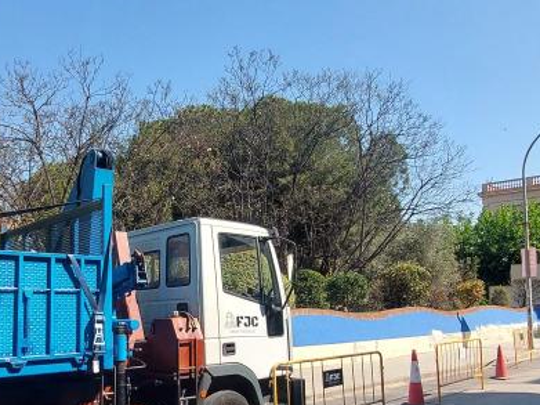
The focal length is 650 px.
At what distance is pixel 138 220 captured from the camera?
56.3 ft

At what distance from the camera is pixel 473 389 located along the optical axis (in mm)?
14290

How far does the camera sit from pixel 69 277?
211 inches

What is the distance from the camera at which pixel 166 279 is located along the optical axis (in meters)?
7.27

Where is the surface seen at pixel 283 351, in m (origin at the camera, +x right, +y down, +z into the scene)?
(0.14, 1.78, 7.72)

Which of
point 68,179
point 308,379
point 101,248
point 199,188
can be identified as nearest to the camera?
point 101,248

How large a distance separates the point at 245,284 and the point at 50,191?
872 centimetres

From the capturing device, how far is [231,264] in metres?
7.36

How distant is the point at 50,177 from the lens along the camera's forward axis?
14.8 metres

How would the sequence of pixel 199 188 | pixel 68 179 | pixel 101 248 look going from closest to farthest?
pixel 101 248 < pixel 68 179 < pixel 199 188

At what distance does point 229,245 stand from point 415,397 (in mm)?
5207

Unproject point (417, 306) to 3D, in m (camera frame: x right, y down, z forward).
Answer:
(4.60, 3.34, 21.15)

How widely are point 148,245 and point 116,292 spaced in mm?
1689

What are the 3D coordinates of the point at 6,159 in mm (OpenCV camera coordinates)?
(-6164, -982, 14775)

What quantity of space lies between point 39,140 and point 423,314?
11531 millimetres

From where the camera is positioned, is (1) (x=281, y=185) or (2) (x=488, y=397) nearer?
(2) (x=488, y=397)

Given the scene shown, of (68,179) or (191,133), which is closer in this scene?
(68,179)

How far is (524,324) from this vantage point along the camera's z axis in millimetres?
27173

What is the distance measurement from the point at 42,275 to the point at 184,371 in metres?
1.90

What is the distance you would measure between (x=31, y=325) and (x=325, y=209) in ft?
58.4

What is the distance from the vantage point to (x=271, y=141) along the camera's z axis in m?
21.5

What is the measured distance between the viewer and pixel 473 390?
1405 cm

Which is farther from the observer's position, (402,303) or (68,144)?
(402,303)
